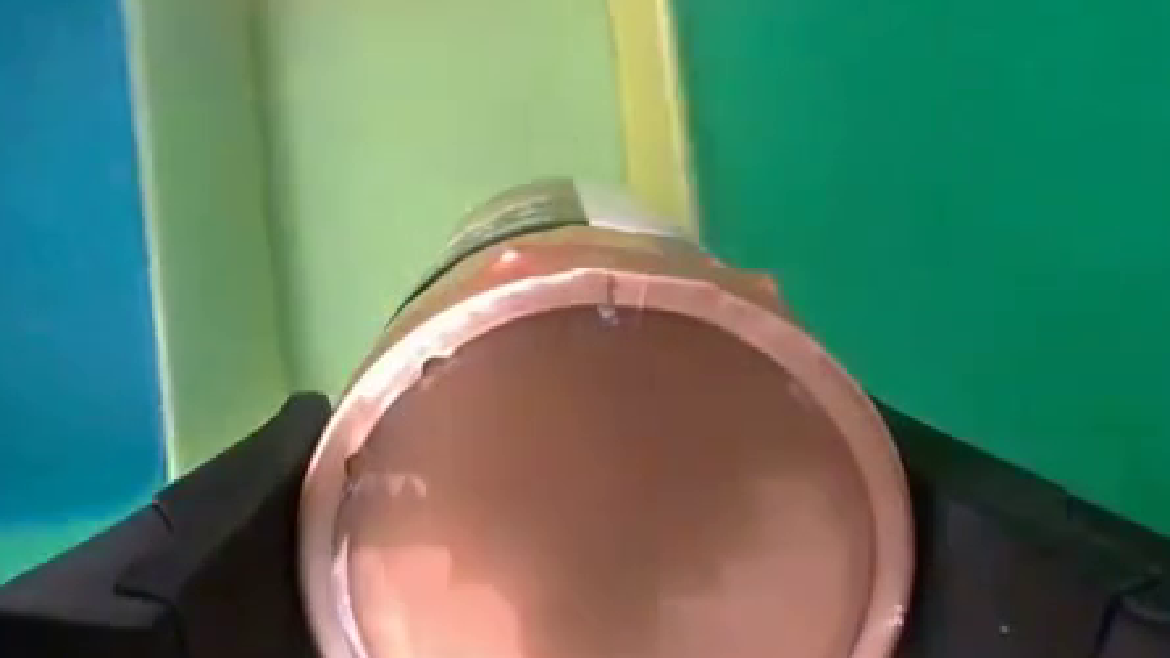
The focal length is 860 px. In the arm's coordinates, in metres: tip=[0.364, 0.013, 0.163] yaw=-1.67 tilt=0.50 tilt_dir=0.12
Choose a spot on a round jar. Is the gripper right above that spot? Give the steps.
Round jar: pixel (608, 517)
Going straight down, the gripper lands at: (575, 436)
Offset right in the image ~ 0.005 m
Offset up in the image ~ -0.008 m
Image right, in the arm's axes = (cos(yaw), sin(yaw)) = (cos(-1.67), sin(-1.67)) = (-0.099, -0.995)
Image up, in the arm's axes = (-sin(yaw), cos(yaw)) = (0.995, -0.099)
Move = offset right * image right + offset up * image up = 0.005 * (-0.099, -0.995) + (-0.008) * (0.995, -0.099) = (-0.008, -0.004) m
New position = tip + move = (0.364, 0.013) + (-0.008, -0.004) = (0.356, 0.009) m
Distance to move = sqrt((-0.008)**2 + (-0.004)**2) = 0.009 m
Lined up (within 0.02 m)? 0.009 < 0.02, so yes
